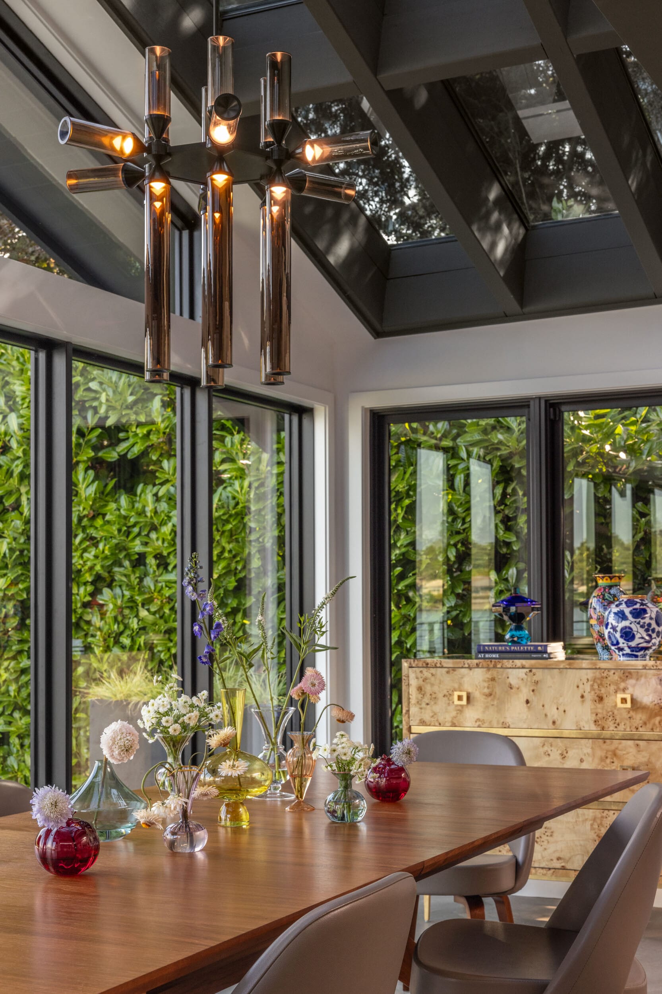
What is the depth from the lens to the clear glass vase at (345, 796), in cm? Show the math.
Opposite edges: (345, 771), (345, 822)
Real size parallel to the image plane ~ 11.4 cm
Apparent size = 822 - 771 = 51 px
Focal length ~ 1010 px
Depth = focal length * real size / apparent size = 1010 * 11.4 / 51 = 225.8 cm
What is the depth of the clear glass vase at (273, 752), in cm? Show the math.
Opposite edges: (270, 706), (268, 799)
Real size parallel to the image plane ~ 23.8 cm
Apparent size = sqrt((270 - 268)**2 + (799 - 706)**2) = 93 px
Depth = focal length * real size / apparent size = 1010 * 23.8 / 93 = 258.5 cm
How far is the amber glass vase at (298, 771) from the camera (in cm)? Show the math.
Opposite edges: (300, 731), (300, 811)
Real size parallel to the image plane ~ 19.1 cm
Apparent size = 811 - 731 = 80 px
Depth = focal length * real size / apparent size = 1010 * 19.1 / 80 = 241.1 cm
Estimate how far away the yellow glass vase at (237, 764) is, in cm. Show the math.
Opposite edges: (223, 689), (242, 826)
Real size parallel to the image plane ~ 31.5 cm
Apparent size = sqrt((242 - 223)**2 + (826 - 689)**2) = 138 px
Depth = focal length * real size / apparent size = 1010 * 31.5 / 138 = 230.5 cm
